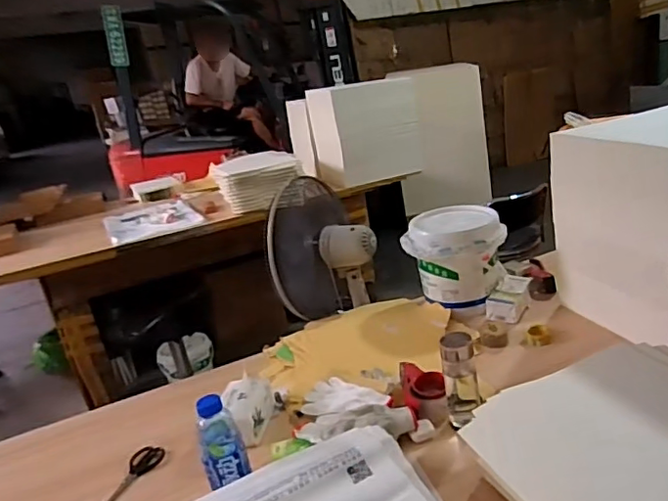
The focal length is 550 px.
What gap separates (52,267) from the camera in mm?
2467

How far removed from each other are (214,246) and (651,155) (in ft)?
6.499

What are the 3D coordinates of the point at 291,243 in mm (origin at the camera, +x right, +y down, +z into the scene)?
(-111, -21, 1584)

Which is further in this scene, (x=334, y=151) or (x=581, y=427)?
(x=334, y=151)

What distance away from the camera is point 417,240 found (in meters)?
1.415

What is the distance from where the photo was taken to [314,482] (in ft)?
2.770

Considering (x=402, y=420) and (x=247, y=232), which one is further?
(x=247, y=232)

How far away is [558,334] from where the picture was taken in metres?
1.251

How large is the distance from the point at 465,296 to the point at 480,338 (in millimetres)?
143

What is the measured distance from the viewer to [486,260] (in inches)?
53.63

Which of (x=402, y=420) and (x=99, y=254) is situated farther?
(x=99, y=254)

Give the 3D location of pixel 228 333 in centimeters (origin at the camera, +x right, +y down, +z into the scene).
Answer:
(-47.8, 38.6, 270.4)

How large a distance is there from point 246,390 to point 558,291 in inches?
32.30

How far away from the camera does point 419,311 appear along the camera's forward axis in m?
1.408

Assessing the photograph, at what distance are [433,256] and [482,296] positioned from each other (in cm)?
17.0

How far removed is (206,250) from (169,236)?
0.168 meters

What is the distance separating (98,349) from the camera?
2.678 meters

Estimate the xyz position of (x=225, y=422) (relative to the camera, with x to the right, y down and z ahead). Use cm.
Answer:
(-17.7, 28.9, 98.0)

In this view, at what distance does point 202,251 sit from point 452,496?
1879 mm

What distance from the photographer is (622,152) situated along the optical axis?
105.9 cm

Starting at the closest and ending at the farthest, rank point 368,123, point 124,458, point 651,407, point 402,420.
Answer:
1. point 651,407
2. point 402,420
3. point 124,458
4. point 368,123

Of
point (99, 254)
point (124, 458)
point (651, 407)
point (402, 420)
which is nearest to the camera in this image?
point (651, 407)

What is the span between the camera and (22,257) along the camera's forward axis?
2.515 m
